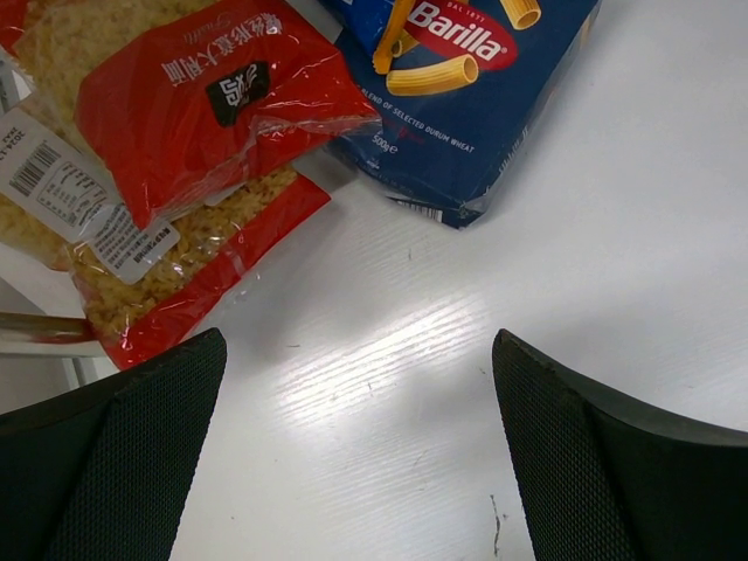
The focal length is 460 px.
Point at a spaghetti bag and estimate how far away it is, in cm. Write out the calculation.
Position in the image: (193, 105)
Endpoints: (77, 129), (304, 20)
Span in pixels = sqrt((304 - 77)^2 + (129 - 20)^2) = 252 px
Actual span ≈ 14.3 cm
Depth = focal length * actual span / span in pixels = 460 * 14.3 / 252 = 26.1 cm
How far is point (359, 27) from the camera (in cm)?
28.6
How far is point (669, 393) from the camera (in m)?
0.31
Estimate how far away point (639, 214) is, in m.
0.33
